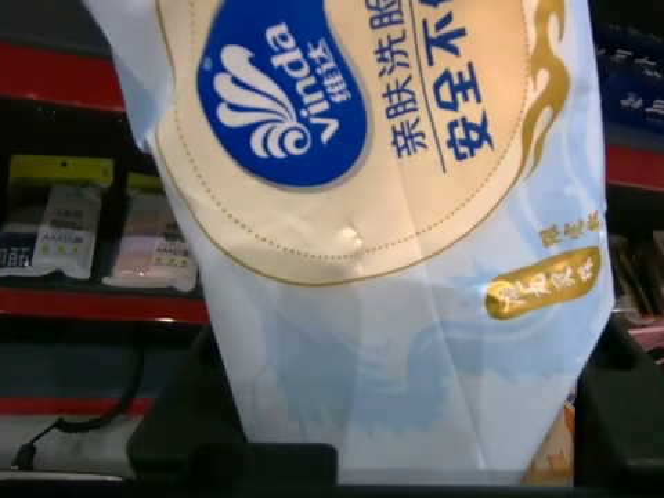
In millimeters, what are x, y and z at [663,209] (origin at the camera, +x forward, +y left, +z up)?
(972, -749, 89)

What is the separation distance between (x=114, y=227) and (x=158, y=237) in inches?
3.21

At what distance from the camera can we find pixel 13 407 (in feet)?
3.27

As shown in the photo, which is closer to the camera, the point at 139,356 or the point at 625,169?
the point at 625,169

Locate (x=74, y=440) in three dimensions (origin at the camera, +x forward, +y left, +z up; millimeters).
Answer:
(1009, 553, -413)

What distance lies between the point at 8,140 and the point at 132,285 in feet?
1.09

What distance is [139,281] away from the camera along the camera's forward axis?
709 millimetres

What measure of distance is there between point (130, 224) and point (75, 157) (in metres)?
0.16

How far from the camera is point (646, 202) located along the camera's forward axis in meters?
0.94

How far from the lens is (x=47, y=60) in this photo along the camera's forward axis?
0.38 m

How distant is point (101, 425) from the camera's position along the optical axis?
3.271 feet

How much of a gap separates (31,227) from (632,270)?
1.12 meters

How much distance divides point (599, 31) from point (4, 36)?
0.58 meters

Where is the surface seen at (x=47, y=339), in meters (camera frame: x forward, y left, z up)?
(1.045, 0.628, -0.202)

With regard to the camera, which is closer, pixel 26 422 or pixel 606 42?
pixel 606 42

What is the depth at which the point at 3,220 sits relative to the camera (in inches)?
29.05

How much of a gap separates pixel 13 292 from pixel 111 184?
0.745 feet

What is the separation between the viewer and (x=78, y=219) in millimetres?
739

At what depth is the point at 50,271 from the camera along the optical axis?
0.69m

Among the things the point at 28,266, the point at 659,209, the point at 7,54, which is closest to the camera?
the point at 7,54

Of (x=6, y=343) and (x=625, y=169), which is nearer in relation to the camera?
(x=625, y=169)

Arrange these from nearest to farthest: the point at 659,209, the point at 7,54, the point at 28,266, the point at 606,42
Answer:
the point at 7,54 < the point at 606,42 < the point at 28,266 < the point at 659,209

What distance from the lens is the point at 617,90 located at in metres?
0.45
